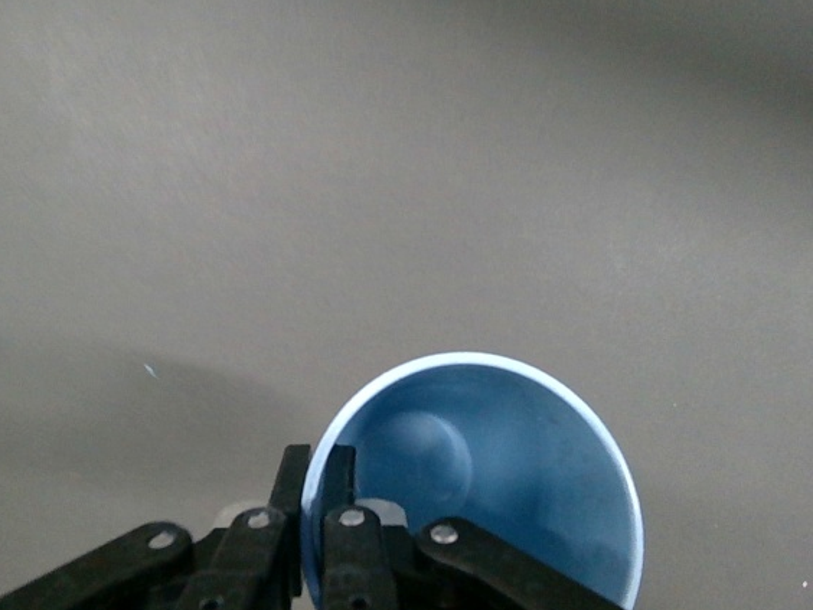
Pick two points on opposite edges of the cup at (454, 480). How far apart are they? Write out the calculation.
Real span ≈ 8.6 cm
Opposite edges: (306, 480), (633, 482)
Span in the image = √((633 − 306)² + (482 − 480)²) = 327 px
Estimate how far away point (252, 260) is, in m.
0.342
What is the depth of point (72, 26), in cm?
33.3
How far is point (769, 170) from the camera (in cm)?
36.3
